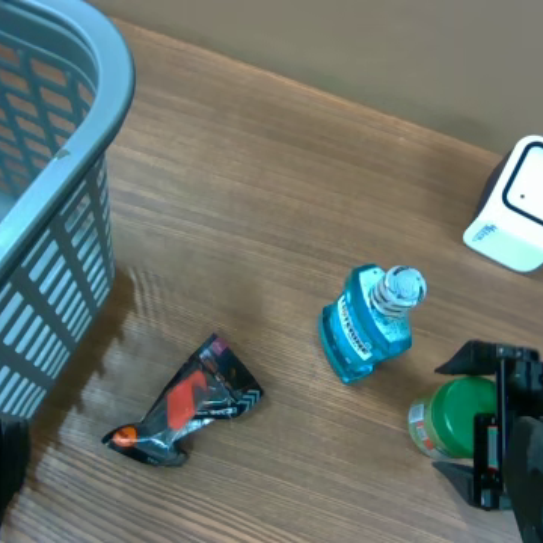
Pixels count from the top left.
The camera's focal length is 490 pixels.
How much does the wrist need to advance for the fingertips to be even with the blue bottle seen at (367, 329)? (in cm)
about 25.8 cm
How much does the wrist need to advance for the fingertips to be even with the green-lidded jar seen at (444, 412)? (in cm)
about 24.5 cm
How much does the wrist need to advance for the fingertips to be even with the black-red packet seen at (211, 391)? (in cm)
about 28.9 cm
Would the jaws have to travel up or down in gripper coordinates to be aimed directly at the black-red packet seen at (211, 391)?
down
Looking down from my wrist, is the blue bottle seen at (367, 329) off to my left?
nope
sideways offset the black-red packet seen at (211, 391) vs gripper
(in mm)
left 46 mm
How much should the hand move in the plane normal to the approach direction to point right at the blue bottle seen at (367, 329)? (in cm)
right 8.3 cm / down 13.9 cm
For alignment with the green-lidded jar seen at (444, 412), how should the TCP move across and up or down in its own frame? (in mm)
right 153 mm / down 213 mm
